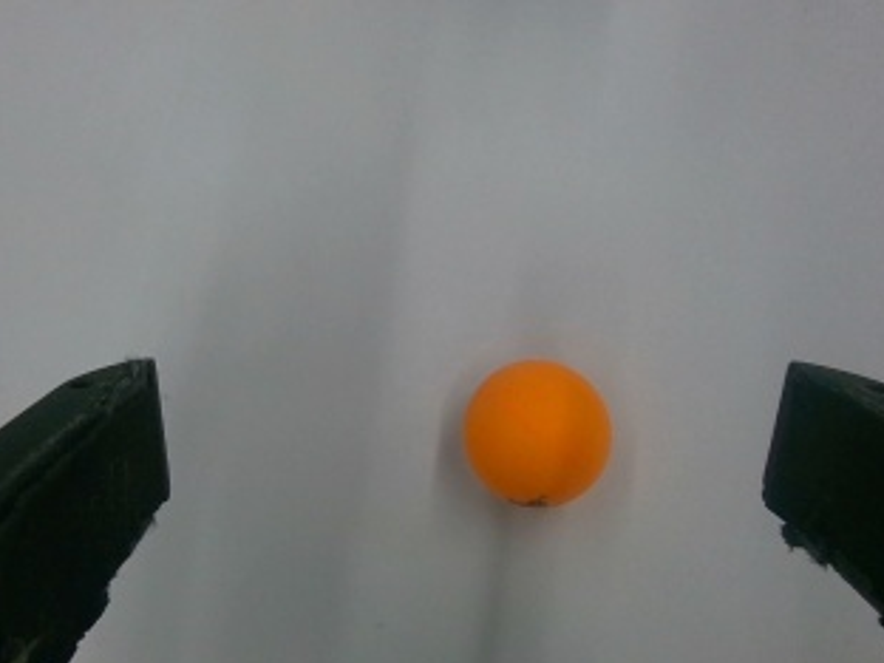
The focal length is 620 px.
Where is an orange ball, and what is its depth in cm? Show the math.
Location: (536, 417)
Opposite edges: (466, 433), (610, 433)
Apparent size = 610 - 466 = 144 px
True size ~ 3.8 cm
Distance from the camera = focal length * true size / apparent size = 620 * 3.8 / 144 = 16.4 cm
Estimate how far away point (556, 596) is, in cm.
18.3
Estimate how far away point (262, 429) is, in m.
0.21
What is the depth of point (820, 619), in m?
0.17
